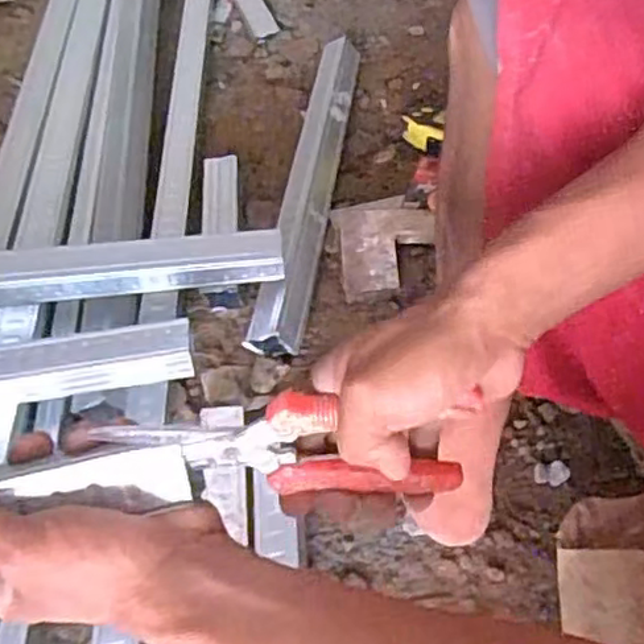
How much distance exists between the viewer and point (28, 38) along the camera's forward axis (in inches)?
43.03

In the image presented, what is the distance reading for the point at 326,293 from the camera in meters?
0.790

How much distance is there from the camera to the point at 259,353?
73.0cm

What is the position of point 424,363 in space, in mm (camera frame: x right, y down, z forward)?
(44, 16, 321)

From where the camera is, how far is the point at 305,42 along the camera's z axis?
1.000 metres

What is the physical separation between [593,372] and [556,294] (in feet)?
0.545

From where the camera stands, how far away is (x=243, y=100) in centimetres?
94.2

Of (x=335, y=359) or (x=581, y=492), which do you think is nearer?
(x=335, y=359)

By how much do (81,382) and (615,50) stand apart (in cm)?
48.6

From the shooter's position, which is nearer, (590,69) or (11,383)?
(590,69)

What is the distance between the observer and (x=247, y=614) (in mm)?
335

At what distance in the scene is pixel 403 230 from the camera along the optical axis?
29.88 inches

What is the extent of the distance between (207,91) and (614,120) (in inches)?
26.23

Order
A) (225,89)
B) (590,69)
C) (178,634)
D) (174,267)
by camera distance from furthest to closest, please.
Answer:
(225,89) > (174,267) > (590,69) > (178,634)

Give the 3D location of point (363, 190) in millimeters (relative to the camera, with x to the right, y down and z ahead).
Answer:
(49, -153, 868)

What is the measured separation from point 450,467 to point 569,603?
18.2cm

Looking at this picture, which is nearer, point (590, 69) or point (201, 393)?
point (590, 69)

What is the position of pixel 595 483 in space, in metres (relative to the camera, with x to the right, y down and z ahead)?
(0.232, 0.134, 0.642)

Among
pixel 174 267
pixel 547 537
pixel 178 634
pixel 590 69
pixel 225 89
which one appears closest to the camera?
pixel 178 634

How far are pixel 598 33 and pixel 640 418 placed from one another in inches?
9.29

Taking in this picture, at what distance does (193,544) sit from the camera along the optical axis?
1.185 ft

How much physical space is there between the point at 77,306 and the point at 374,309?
0.270m

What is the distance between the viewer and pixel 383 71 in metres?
0.971
